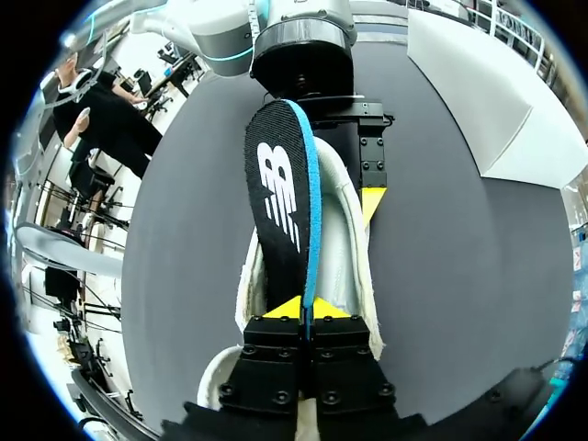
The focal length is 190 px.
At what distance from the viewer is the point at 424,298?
0.159 meters

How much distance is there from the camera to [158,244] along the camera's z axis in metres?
0.262

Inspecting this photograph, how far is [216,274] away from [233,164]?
0.161 metres

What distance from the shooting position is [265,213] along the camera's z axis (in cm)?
12.0

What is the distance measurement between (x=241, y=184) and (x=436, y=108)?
0.334m

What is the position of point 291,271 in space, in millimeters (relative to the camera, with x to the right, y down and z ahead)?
(-9, 26, 110)

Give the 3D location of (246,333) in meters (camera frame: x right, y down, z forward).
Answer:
(-0.027, 0.048, 0.073)

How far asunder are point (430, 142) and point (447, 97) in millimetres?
121

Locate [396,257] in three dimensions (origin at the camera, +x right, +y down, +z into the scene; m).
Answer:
(0.089, 0.032, 0.179)

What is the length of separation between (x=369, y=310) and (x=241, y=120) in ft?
1.159

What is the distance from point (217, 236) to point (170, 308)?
14.4 centimetres

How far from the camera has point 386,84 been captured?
0.257m

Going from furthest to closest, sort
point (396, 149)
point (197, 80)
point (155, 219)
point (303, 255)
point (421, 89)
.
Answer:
point (197, 80) → point (155, 219) → point (421, 89) → point (396, 149) → point (303, 255)

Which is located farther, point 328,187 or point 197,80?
point 197,80

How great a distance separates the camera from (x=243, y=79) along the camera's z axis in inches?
14.66

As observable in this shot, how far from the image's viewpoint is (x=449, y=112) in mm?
213

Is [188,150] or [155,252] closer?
[155,252]

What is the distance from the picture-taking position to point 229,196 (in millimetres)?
250

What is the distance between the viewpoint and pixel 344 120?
5.59 inches

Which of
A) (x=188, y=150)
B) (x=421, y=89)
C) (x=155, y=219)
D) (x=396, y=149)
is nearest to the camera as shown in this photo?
(x=396, y=149)

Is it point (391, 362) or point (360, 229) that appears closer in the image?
point (360, 229)

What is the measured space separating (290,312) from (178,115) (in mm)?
623

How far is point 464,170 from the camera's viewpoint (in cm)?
18.4
